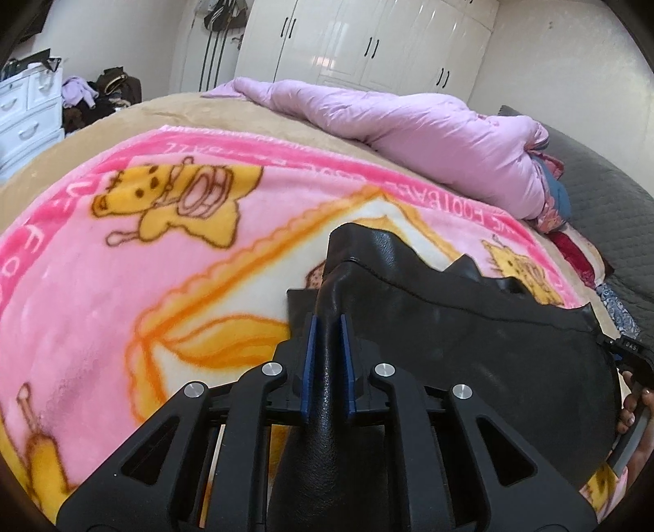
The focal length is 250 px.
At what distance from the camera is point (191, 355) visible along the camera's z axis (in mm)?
138

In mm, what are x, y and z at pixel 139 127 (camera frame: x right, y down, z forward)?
(-491, -348, 455)

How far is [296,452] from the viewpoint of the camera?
0.07 meters

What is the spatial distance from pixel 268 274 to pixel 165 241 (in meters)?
0.10

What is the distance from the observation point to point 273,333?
0.17 meters

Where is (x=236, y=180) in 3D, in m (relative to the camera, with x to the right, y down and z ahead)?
(-0.114, -0.100, 0.292)

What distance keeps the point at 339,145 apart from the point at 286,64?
6.126 ft

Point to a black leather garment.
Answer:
(491, 327)

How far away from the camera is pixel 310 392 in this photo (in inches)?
2.92

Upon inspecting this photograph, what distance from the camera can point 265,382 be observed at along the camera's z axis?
7.0cm

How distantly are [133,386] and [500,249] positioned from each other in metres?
0.55

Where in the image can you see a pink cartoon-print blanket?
[123, 287]

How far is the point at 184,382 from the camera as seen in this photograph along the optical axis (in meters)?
0.12

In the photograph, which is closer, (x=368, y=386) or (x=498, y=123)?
(x=368, y=386)

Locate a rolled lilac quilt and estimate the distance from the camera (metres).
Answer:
[409, 134], 0.628 metres

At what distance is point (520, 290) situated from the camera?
0.875 feet

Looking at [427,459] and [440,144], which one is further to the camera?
[440,144]

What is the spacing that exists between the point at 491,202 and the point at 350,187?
551 millimetres

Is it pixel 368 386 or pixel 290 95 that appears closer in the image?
pixel 368 386

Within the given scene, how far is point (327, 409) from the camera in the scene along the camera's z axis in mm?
85
